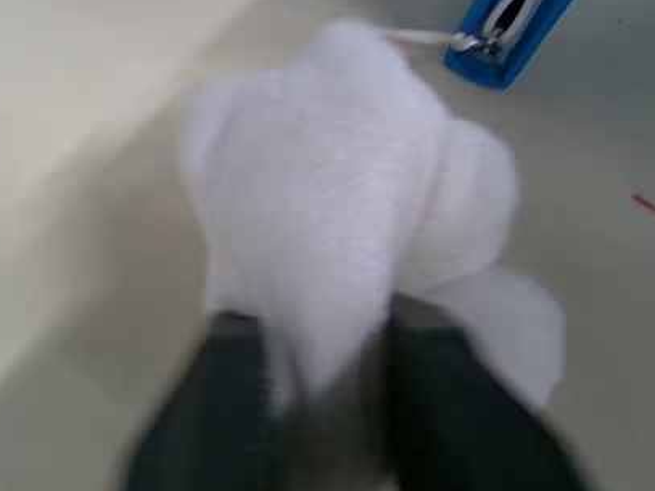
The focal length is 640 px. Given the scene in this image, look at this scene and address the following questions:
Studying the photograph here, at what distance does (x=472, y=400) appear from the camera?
0.070 metres

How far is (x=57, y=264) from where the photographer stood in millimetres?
124

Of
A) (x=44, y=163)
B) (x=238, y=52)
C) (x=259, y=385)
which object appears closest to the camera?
(x=259, y=385)

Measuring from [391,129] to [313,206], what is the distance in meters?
0.019

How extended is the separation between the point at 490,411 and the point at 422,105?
2.05 inches

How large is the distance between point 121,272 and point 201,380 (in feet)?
0.215

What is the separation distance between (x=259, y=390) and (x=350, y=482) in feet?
0.078

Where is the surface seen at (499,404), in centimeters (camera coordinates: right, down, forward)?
(1.8, 1.7, 7.0)

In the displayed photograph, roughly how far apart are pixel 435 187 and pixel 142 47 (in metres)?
0.103

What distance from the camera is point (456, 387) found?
0.071 meters

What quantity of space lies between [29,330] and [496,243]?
8.6cm

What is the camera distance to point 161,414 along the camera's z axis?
0.223 ft

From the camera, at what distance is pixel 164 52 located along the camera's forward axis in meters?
0.166

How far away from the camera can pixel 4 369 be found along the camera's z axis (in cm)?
11.0

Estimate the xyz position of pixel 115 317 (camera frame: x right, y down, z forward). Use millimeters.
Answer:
(-42, 14, 121)

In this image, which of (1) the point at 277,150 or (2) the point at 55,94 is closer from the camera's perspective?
(1) the point at 277,150

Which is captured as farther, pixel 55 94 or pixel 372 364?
pixel 55 94

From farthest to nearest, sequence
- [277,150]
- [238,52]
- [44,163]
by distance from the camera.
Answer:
[238,52]
[44,163]
[277,150]

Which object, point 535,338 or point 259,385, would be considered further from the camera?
point 535,338

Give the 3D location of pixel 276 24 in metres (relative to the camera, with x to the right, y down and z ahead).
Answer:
(-0.015, -0.065, 0.185)

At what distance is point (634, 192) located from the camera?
0.621ft

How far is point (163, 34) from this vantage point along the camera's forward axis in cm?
17.0

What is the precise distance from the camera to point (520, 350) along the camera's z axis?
0.336 ft
